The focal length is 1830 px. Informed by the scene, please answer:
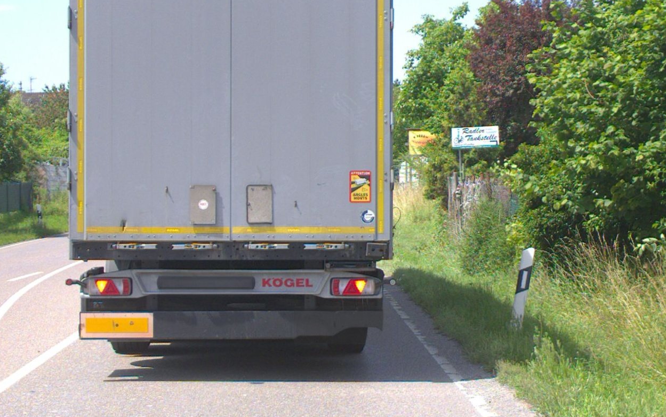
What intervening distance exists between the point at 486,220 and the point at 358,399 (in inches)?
897

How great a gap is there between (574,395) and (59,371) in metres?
4.29

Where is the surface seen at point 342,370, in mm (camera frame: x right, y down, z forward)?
(81, 1371, 15577)

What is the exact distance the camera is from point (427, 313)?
22552mm

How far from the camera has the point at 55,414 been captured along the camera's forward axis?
12372 millimetres

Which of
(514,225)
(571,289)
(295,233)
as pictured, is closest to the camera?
(295,233)

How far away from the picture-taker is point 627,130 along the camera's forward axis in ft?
67.0

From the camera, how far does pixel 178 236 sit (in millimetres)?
13986

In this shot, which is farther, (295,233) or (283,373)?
(283,373)

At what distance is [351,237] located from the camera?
14050 mm

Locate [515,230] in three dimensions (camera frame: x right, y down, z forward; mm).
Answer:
(3002, 368, 30043)

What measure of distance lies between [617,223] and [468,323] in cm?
466

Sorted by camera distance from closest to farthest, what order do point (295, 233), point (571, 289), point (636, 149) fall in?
point (295, 233)
point (636, 149)
point (571, 289)

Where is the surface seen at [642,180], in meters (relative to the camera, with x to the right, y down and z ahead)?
(3.81, -0.34, 22.53)

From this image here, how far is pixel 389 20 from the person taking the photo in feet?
44.7

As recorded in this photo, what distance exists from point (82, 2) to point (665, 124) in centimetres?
912

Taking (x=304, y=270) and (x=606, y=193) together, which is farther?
(x=606, y=193)

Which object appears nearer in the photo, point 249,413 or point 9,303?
point 249,413

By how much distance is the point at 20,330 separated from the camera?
1950 cm

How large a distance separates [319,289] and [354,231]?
1.83 feet

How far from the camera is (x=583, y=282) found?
22.7 meters

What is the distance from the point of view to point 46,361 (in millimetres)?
16138

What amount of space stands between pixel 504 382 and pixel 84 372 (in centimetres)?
349
